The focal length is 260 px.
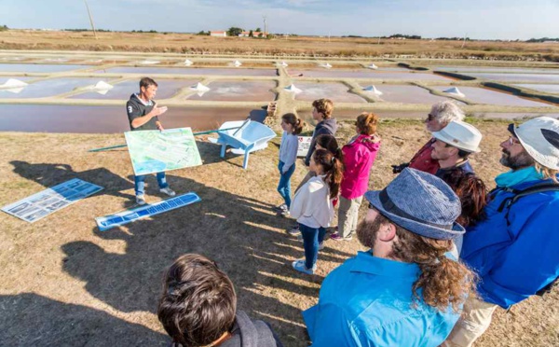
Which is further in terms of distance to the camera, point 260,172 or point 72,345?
point 260,172

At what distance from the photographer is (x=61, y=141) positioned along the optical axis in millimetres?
8734

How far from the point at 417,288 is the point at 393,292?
14 cm

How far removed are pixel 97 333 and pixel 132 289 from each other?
27.0 inches

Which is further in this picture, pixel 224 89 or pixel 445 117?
pixel 224 89

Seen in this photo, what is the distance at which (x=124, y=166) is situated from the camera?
295 inches

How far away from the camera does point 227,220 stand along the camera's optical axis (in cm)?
565

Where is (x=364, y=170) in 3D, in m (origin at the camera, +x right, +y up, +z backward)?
(1.46, 0.06, -4.53)

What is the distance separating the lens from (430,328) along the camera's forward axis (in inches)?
61.5

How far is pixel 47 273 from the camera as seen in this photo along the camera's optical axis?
4.20 metres

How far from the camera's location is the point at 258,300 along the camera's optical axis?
3.95 meters

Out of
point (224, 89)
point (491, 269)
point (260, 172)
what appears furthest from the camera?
point (224, 89)

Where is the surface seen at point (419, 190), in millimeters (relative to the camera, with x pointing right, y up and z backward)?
(850, -104, -1603)

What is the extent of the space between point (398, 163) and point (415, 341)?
7.76 meters

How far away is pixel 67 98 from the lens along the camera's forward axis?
53.2 feet

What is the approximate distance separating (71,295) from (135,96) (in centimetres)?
376

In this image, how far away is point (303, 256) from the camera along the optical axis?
4883 millimetres

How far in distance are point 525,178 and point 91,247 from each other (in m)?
6.21

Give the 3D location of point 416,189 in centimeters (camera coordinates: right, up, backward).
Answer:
(84, -10, -161)

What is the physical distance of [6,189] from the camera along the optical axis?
6.20 m

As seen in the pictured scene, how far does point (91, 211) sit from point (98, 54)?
46997 mm

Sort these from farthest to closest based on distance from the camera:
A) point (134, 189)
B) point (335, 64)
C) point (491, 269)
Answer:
1. point (335, 64)
2. point (134, 189)
3. point (491, 269)

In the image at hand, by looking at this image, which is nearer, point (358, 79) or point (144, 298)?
point (144, 298)
